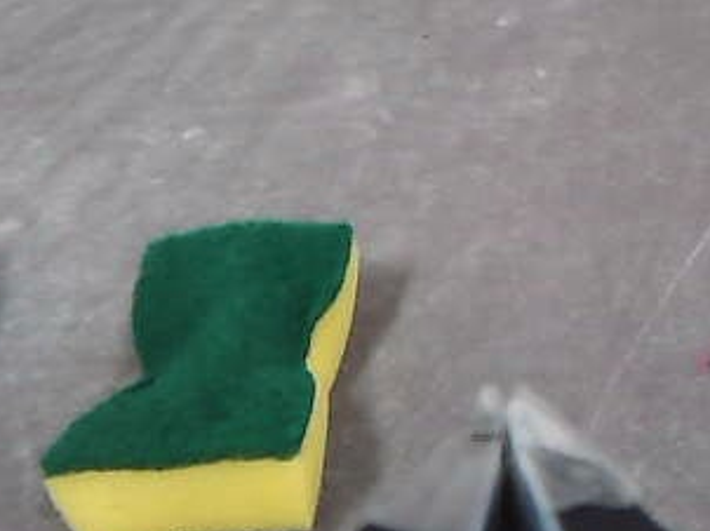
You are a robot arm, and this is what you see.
Of the pair point x=635, y=487 and point x=678, y=57, the one farther out is point x=678, y=57.
For point x=612, y=116 versus point x=118, y=445, closer to the camera is point x=118, y=445.
Along the camera's viewing axis, point x=229, y=111 is 499 mm out.
Between point x=492, y=186 and point x=158, y=496, the greater distance from the camera belongs to point x=492, y=186.
Measured in 3D, the distance from point x=158, y=496 to point x=118, y=445 is 16 mm.
